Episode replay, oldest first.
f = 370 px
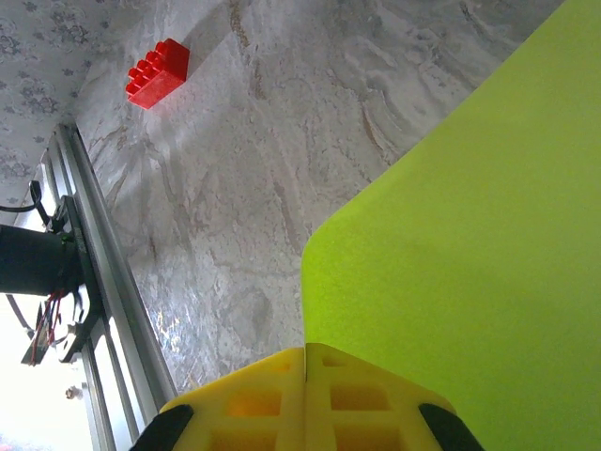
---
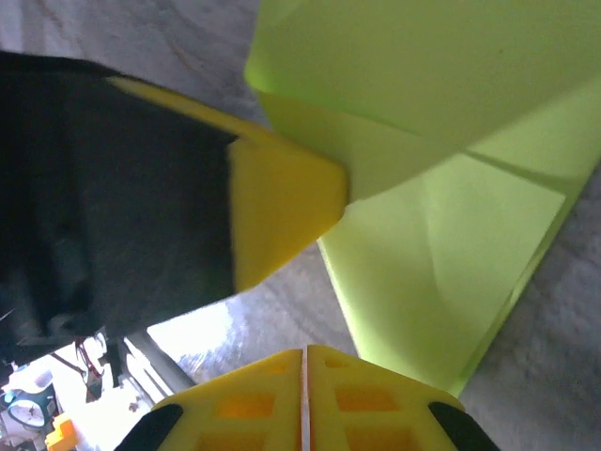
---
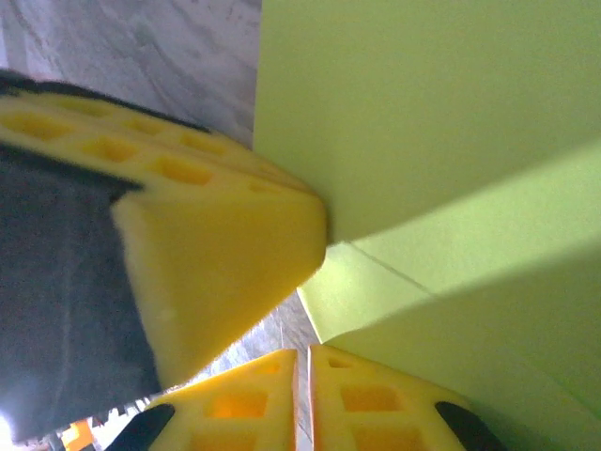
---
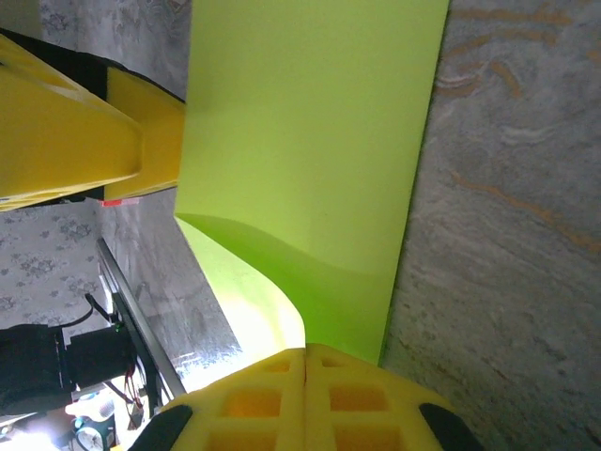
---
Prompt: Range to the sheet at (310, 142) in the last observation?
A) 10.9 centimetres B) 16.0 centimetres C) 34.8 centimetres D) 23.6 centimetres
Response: A

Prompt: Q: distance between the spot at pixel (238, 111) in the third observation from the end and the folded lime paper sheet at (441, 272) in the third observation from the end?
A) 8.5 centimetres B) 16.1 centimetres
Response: A

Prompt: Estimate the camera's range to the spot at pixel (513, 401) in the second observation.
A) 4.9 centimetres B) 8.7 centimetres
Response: B

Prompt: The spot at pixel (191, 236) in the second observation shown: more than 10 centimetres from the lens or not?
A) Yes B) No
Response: B

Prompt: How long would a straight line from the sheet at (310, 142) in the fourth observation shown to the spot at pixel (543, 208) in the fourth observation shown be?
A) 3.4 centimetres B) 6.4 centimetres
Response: B

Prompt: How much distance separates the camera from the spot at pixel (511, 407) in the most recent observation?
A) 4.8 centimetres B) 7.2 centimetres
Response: B

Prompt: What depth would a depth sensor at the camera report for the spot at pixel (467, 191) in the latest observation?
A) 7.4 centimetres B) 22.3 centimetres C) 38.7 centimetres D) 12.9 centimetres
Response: A

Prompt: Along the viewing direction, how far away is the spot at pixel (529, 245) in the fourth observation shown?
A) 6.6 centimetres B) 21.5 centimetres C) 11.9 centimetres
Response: A

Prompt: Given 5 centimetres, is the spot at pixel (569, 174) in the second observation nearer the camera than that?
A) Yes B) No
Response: B

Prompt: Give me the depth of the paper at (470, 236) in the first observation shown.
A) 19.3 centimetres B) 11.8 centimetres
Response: B

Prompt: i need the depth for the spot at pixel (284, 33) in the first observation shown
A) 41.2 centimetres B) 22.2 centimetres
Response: B

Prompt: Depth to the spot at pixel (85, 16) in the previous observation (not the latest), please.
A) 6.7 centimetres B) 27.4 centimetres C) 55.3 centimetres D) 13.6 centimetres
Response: D

